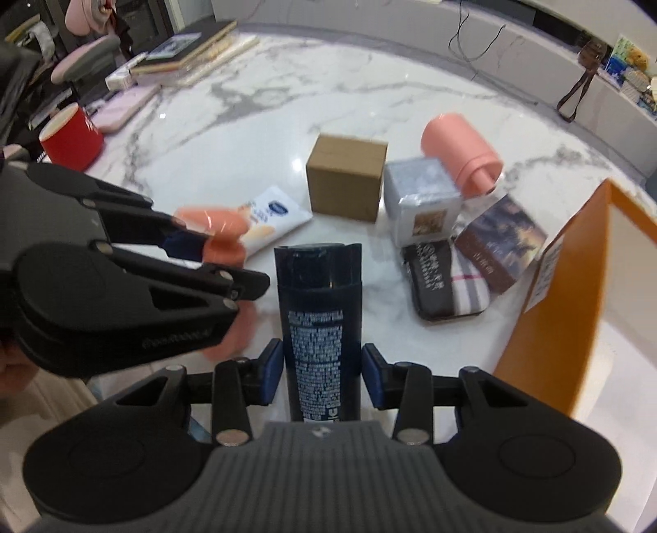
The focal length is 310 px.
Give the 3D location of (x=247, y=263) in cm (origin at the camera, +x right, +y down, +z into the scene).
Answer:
(-6.4, -1.1, 25.2)

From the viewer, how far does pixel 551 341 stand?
0.133 metres

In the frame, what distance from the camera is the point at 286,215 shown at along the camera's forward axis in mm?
263

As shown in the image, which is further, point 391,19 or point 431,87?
point 391,19

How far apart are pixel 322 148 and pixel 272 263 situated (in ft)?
0.334

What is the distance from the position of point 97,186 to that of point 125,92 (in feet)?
1.705

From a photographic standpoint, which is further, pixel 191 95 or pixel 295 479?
pixel 191 95

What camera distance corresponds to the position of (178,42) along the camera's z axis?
0.429 metres

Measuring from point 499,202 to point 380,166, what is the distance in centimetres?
11.3

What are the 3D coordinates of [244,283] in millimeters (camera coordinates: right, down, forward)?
(-40, 4, 152)

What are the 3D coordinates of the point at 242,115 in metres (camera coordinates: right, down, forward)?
(-0.108, -0.214, 0.357)

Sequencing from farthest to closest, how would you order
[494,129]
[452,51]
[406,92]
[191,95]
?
[452,51] → [191,95] → [406,92] → [494,129]

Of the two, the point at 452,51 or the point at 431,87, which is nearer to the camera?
the point at 431,87

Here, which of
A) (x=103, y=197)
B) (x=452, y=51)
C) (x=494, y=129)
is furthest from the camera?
(x=452, y=51)

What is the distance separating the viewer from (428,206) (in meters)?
0.195

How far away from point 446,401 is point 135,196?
179 millimetres

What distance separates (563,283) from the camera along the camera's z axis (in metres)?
0.153

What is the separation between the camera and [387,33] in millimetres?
1265

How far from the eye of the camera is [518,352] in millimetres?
174

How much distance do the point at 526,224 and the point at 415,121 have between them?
0.191m

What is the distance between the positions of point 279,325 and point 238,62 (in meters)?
0.498

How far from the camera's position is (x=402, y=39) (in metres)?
1.255

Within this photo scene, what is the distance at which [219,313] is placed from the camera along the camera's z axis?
0.343 feet
